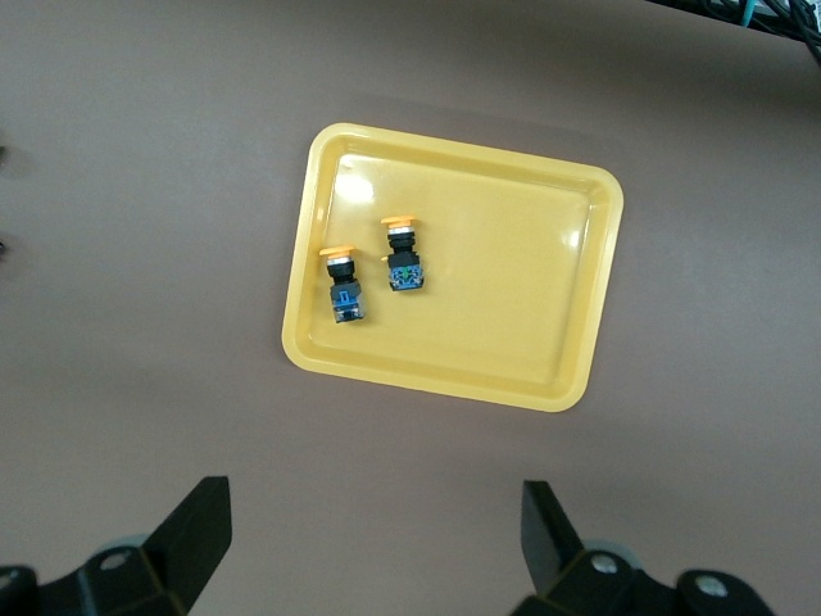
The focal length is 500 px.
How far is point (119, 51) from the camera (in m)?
0.540
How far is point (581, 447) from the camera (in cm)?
56.7
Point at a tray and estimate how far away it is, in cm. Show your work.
Pixel: (515, 321)
Endpoints: (295, 241), (606, 295)
Size in pixels = sqrt((606 - 295)^2 + (295 - 241)^2) = 316 px
Physical size: about 33.8 cm
Depth = focal length * physical size / size in pixels = 500 * 33.8 / 316 = 53.5 cm
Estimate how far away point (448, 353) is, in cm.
56.1
